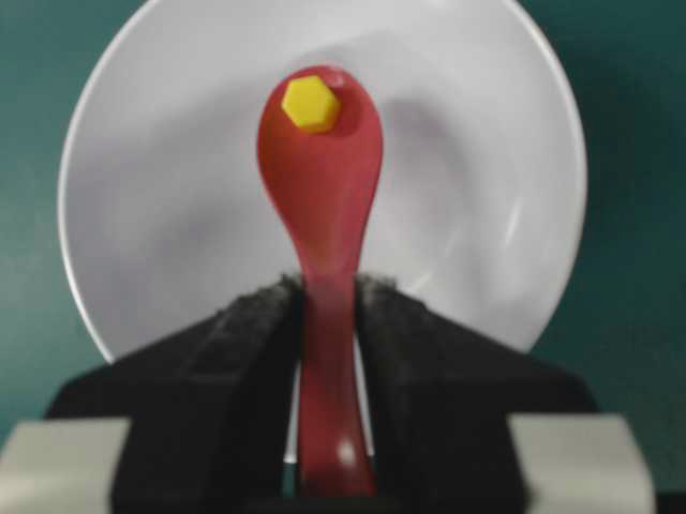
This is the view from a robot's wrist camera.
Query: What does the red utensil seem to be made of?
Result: It seems to be made of smooth, shiny plastic.
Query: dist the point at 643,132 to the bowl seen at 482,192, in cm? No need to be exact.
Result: 6 centimetres
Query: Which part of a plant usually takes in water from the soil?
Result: The roots
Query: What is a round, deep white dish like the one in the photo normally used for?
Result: Holding or serving food
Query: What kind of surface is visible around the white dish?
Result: It is a plain dark green or teal surface.
